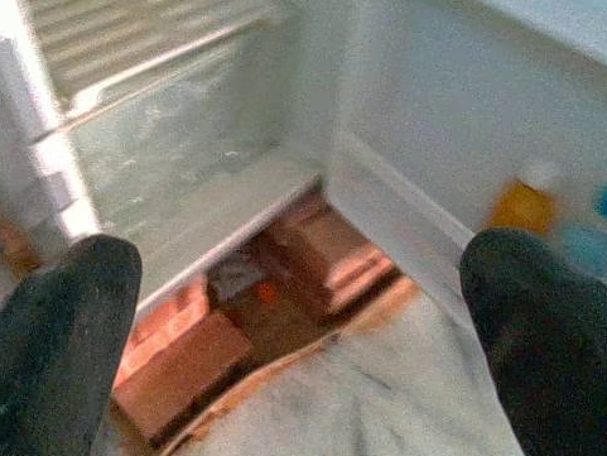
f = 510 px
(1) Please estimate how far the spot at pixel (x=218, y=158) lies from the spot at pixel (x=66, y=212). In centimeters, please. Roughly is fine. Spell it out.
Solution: thirty centimetres
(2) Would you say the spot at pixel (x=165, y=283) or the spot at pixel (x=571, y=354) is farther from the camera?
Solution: the spot at pixel (x=165, y=283)
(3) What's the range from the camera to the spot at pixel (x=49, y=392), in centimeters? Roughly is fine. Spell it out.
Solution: six centimetres
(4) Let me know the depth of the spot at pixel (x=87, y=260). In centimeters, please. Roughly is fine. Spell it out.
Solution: eight centimetres
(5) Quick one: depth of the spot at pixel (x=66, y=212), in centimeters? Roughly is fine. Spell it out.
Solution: forty centimetres
